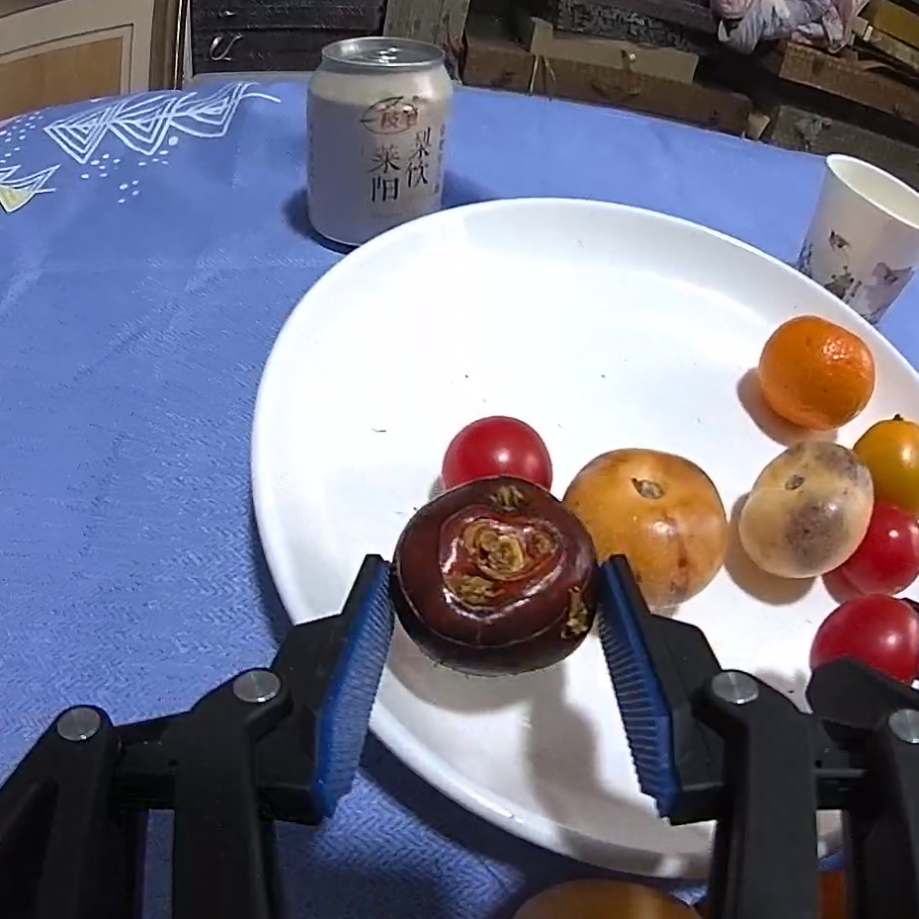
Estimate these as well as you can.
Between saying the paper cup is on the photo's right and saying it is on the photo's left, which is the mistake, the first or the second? the second
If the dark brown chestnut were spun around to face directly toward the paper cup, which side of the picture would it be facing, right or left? right
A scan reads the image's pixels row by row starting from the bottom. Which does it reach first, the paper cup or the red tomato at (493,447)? the red tomato
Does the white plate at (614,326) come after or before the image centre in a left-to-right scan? after
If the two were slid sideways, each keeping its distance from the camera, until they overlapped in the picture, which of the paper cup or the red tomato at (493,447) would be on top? the red tomato
